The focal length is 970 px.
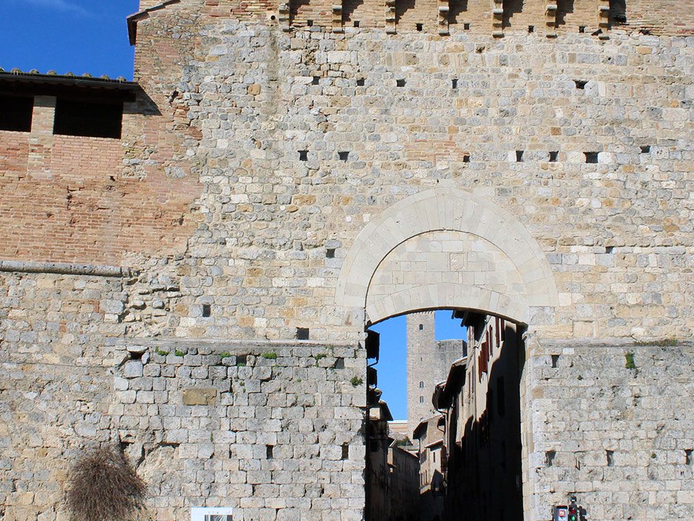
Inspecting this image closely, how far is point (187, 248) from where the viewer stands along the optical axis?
49.1 feet

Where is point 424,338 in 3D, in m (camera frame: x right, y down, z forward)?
(5.92, 5.93, 74.59)

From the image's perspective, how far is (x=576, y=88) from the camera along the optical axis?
51.3ft

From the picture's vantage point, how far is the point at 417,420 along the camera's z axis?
237 feet

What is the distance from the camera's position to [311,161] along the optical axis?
15.3 metres

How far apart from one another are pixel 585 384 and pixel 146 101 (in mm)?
8106

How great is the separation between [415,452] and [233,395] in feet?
177

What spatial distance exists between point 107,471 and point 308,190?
16.5 ft

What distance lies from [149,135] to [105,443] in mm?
4727

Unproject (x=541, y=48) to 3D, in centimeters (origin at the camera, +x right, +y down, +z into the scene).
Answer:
(322, -352, 1581)

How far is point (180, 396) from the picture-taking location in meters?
14.3

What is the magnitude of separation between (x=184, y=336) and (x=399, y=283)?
3.30m

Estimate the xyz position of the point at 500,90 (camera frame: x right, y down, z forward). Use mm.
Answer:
(2503, -2774, 15622)

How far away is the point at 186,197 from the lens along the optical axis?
15157mm

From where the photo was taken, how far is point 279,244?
15.0 m

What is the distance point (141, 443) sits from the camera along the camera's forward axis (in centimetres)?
1418

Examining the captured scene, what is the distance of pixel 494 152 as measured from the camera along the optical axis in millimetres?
15356

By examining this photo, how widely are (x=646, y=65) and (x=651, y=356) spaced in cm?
487
